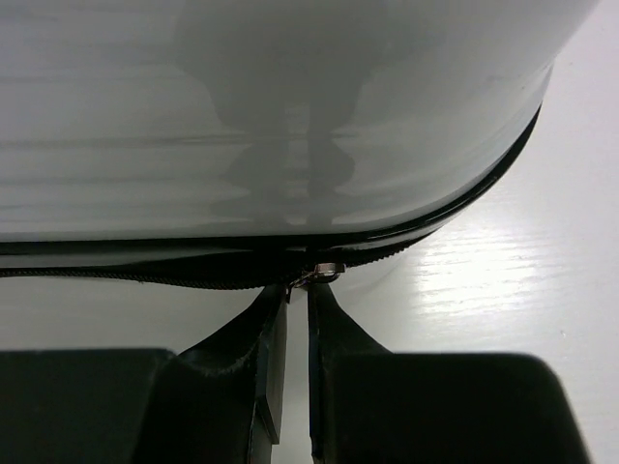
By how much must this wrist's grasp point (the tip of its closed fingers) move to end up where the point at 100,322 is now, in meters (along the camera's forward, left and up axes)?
(0.068, 0.110, -0.028)

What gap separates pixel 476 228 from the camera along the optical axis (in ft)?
0.73

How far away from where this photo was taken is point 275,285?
133mm

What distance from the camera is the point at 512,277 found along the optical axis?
213 millimetres

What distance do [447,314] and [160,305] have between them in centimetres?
15.9

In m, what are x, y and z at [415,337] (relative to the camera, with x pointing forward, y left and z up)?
(0.203, -0.059, -0.053)

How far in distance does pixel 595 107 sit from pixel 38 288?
0.37 m

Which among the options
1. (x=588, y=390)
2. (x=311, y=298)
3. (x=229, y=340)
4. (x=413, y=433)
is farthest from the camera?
(x=588, y=390)

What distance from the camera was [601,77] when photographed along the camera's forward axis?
25.9 centimetres

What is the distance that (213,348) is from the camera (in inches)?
3.23

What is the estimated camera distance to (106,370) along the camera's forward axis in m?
0.03

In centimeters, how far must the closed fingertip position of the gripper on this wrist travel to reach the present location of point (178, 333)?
9.4

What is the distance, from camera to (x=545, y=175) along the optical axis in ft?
0.77

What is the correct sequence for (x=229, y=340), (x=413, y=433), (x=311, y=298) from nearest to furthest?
1. (x=413, y=433)
2. (x=229, y=340)
3. (x=311, y=298)

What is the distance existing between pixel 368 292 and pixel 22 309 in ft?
0.65

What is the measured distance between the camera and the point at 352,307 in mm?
209

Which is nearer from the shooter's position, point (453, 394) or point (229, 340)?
point (453, 394)

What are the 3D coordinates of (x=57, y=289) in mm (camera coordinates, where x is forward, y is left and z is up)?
(225, 145, -30)

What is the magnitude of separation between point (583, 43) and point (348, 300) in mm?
260

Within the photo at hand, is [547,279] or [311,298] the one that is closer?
[311,298]

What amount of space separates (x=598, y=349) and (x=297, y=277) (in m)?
0.17

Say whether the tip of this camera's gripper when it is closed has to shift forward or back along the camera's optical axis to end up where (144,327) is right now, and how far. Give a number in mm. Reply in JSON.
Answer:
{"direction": "forward", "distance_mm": 63}

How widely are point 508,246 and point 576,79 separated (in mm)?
143

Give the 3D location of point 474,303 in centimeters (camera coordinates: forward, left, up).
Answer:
(20.9, -9.3, -3.6)

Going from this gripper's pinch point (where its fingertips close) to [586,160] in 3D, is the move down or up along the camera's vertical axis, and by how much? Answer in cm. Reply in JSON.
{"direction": "up", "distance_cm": 6.8}

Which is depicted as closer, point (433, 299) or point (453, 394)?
point (453, 394)

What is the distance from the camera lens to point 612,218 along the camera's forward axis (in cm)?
21.9
